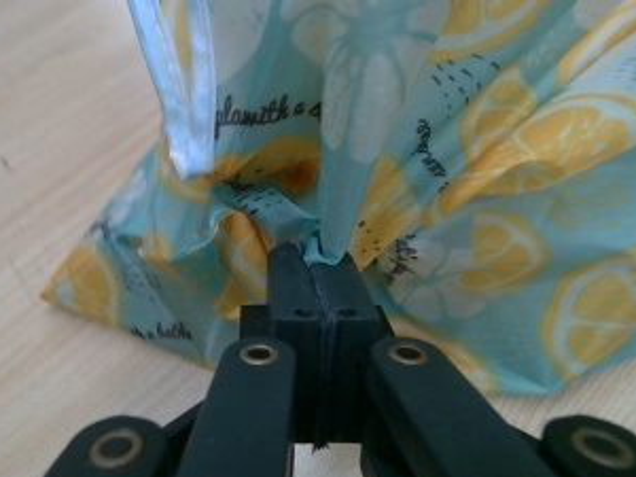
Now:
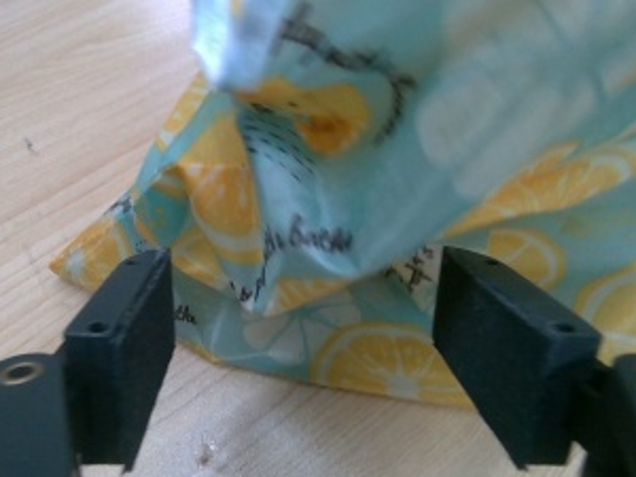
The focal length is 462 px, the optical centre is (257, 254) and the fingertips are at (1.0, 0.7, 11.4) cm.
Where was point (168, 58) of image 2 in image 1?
[130, 62]
